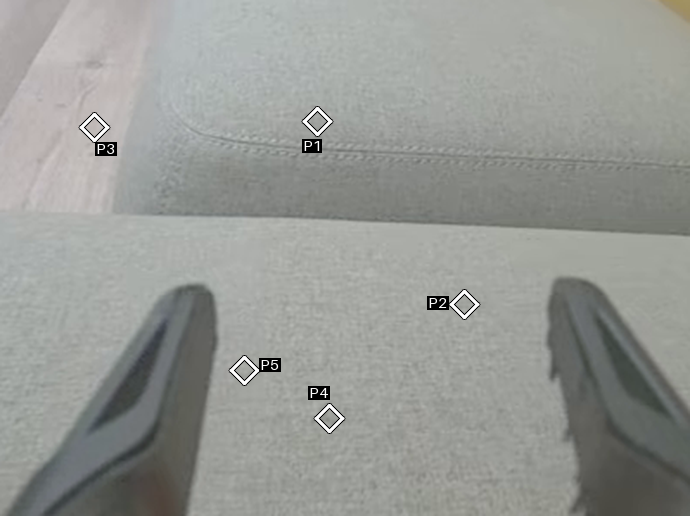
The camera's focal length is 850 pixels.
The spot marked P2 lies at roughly 351 mm from the camera.
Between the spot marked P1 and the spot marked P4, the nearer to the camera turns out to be the spot marked P4.
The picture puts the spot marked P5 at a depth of 302 mm.
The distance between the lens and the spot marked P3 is 1294 mm.
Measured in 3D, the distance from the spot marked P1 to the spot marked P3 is 811 mm.
